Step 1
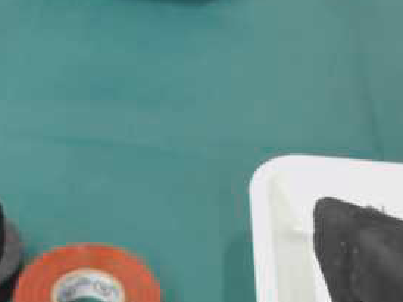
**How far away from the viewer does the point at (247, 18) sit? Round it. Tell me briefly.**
Roughly 71 cm.

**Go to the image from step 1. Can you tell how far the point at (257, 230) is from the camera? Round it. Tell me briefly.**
The point at (257, 230) sits about 48 cm away.

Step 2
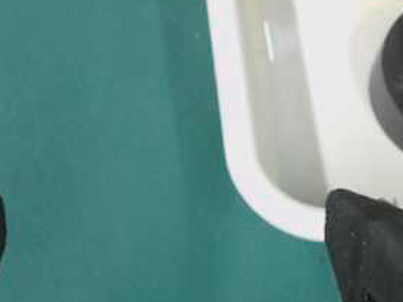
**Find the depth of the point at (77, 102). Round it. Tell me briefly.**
Roughly 35 cm from the viewpoint.

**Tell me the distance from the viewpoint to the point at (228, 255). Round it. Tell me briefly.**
It's roughly 33 cm from the lens.

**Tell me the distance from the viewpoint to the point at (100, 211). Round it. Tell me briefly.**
The point at (100, 211) sits about 33 cm away.

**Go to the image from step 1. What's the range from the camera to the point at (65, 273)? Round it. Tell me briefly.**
Roughly 48 cm from the viewpoint.

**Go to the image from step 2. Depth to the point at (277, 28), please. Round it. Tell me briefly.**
Roughly 37 cm from the viewpoint.

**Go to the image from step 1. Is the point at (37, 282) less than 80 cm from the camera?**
Yes.

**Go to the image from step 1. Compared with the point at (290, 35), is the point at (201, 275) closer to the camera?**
Yes.

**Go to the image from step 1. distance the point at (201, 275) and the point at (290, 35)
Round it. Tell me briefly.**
I'd say 25 cm.

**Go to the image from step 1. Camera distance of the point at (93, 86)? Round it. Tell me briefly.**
Somewhere near 62 cm.

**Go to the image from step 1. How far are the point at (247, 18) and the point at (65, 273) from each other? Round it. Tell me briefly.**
30 cm

